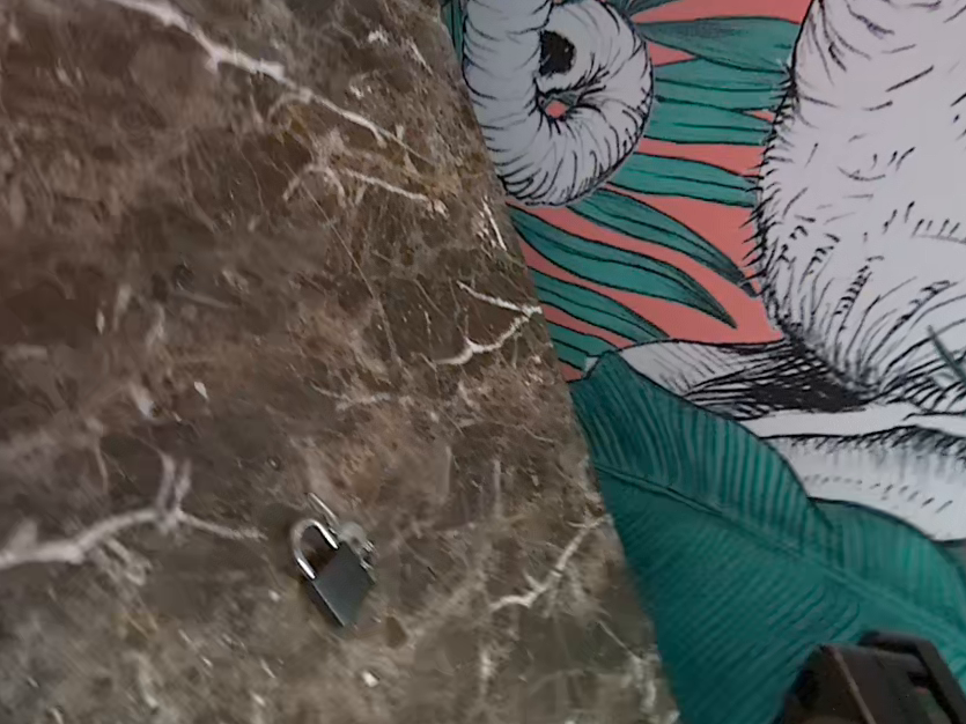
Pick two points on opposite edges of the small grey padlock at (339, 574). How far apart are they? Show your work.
True span: about 4.9 cm
Edge pixels: (308, 520), (359, 607)
Span in pixels = sqrt((359 - 308)^2 + (607 - 520)^2) = 101 px
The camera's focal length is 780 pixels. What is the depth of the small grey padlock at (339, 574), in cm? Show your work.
Distance from the camera = focal length * true span / span in pixels = 780 * 4.9 / 101 = 37.8 cm
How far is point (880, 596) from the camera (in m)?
0.644
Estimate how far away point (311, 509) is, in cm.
39.9
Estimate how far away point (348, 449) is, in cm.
43.3
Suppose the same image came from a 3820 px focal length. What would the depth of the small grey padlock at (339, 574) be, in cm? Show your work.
Distance from the camera = focal length * true span / span in pixels = 3820 * 4.9 / 101 = 185.3 cm
